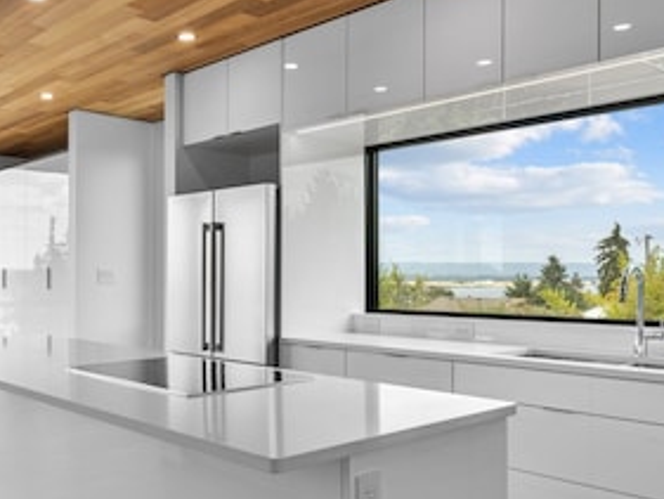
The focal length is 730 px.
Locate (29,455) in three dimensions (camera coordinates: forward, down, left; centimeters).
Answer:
(259, 78, 115)

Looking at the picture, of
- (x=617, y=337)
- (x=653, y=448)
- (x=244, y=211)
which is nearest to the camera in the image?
(x=653, y=448)

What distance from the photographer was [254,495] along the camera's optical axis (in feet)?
5.68

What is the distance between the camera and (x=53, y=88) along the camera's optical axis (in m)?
4.85

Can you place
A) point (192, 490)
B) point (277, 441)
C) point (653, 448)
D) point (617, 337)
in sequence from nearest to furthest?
point (277, 441)
point (192, 490)
point (653, 448)
point (617, 337)

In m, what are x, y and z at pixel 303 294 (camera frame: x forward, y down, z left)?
(4.19, 0.26, 0.18)

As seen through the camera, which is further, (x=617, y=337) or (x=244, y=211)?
(x=244, y=211)

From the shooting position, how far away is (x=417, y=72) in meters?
3.53

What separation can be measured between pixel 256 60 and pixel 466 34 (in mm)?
1360

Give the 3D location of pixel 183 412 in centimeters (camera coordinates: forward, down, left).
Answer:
(176, 41, 37)

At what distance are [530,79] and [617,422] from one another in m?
1.38

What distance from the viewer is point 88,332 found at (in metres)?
5.19

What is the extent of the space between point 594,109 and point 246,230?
1.84 meters

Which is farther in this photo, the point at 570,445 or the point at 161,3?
the point at 161,3

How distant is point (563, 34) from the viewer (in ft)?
10.1

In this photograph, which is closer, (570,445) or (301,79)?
(570,445)

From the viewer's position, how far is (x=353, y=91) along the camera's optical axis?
3.77 m

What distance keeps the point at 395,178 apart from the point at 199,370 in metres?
2.36

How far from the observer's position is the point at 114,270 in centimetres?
534

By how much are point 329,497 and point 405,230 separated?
3.03 meters

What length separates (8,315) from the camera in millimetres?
5972

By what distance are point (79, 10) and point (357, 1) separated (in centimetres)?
136

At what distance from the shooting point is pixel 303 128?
4114 mm
